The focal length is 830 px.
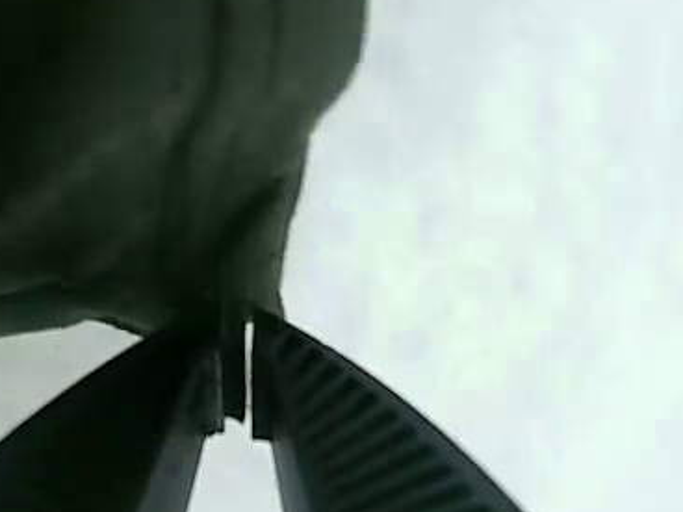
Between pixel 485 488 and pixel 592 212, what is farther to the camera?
pixel 592 212

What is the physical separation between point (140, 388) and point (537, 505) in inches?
3.64

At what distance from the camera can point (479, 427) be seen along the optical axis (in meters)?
0.16

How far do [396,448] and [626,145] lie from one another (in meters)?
0.06

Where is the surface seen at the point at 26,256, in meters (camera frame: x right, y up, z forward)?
(-0.051, 0.000, 0.133)

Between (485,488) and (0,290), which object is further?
(0,290)

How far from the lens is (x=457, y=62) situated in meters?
0.12

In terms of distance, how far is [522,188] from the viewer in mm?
127

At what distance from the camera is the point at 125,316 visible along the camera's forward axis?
137 millimetres

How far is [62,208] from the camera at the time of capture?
12.8cm

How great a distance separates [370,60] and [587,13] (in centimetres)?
2.9

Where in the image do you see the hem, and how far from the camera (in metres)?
(253,232), 0.129 metres

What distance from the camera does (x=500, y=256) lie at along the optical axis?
0.13 m

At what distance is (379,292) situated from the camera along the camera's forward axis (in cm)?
14.0

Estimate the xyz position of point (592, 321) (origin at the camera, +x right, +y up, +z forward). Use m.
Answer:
(0.041, -0.011, 0.142)

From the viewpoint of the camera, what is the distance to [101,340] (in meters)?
0.15

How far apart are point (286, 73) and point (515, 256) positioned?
47 mm

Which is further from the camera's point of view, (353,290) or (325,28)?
(353,290)
